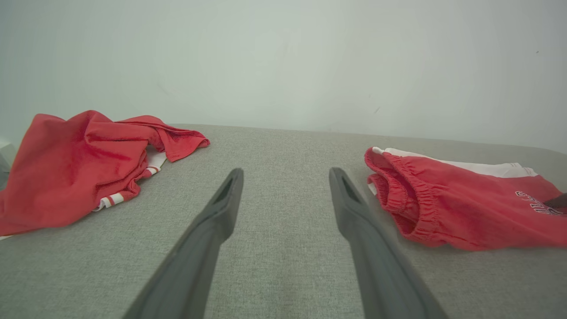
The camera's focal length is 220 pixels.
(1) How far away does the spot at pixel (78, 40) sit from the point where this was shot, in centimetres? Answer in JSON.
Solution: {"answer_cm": 50.2}
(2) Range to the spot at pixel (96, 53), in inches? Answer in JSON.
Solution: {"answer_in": 20.4}
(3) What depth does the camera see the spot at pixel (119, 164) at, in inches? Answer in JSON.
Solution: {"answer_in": 10.1}
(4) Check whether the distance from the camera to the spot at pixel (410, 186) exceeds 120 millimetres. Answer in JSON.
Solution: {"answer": true}
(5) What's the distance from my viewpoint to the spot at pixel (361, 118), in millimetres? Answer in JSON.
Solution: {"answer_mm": 608}
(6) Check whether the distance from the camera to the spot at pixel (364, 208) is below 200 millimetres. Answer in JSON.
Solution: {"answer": true}
